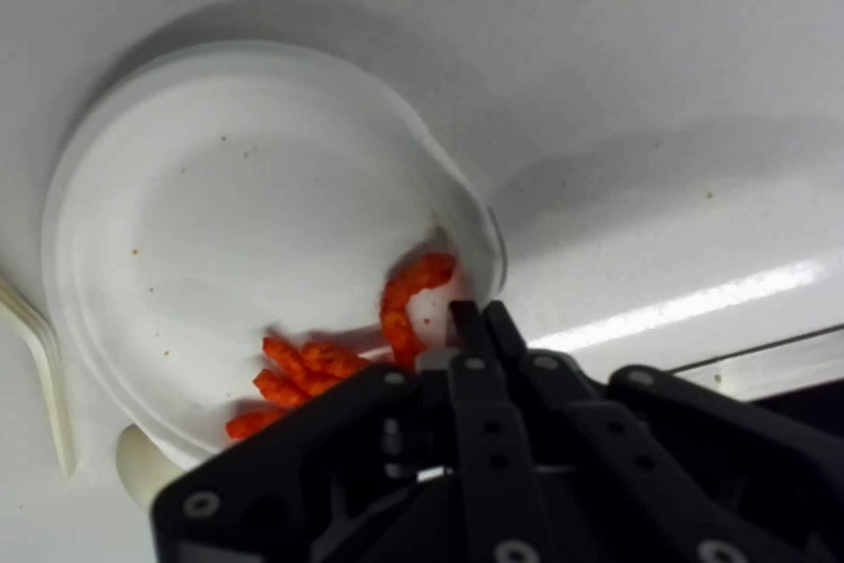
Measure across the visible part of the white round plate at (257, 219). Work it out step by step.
Actual size ≈ 9.0 cm
Edge pixels: (160, 63), (311, 330)
Size in the image = √((311 - 160)² + (330 - 63)²) = 307 px
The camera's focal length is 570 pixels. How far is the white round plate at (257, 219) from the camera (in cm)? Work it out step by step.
Distance = focal length · actual size / size in the image = 570 · 9.0 / 307 = 16.7 cm
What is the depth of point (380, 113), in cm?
15.8
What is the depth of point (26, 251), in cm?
19.9
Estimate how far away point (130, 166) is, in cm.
17.3
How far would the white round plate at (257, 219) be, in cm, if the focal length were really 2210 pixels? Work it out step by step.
Distance = focal length · actual size / size in the image = 2210 · 9.0 / 307 = 64.8 cm
